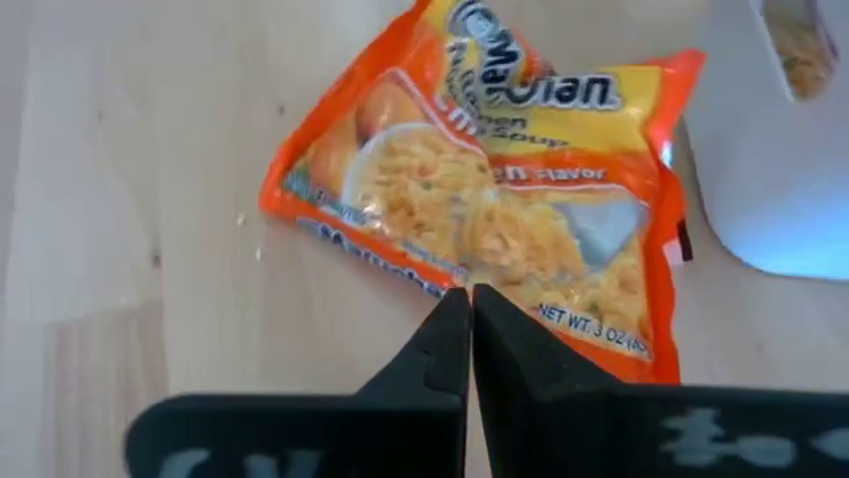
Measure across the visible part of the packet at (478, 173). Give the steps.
Physical span ≈ 12.5 cm
Edge pixels: (296, 131), (680, 220)
Span in the image = √((680 - 296)² + (220 - 131)²) = 394 px
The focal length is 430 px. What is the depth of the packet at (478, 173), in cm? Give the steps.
Depth = focal length · physical span / span in the image = 430 · 12.5 / 394 = 13.6 cm
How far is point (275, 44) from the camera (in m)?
0.193
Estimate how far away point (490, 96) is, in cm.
14.7
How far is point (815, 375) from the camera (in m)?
0.155
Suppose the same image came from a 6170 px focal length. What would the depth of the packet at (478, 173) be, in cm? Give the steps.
Depth = focal length · physical span / span in the image = 6170 · 12.5 / 394 = 195.7 cm
